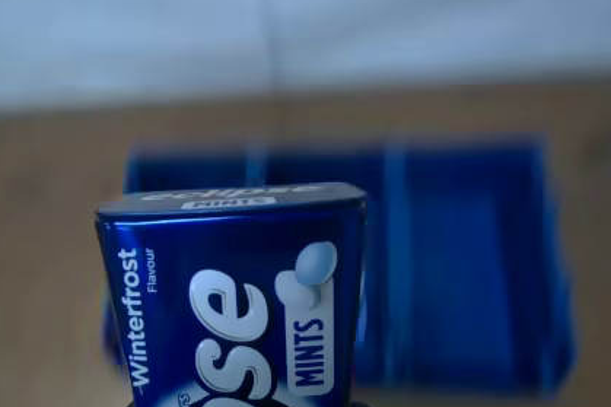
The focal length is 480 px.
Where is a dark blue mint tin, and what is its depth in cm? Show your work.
Location: (232, 342)
Opposite edges: (123, 349), (352, 349)
Size in the image = 352 - 123 = 229 px
True size ≈ 3.2 cm
Depth = focal length × true size / size in the image = 480 × 3.2 / 229 = 6.7 cm
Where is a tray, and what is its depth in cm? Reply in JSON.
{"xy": [467, 283], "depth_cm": 37.7}
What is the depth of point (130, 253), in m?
0.062
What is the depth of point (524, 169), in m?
0.338
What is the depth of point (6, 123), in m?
0.506
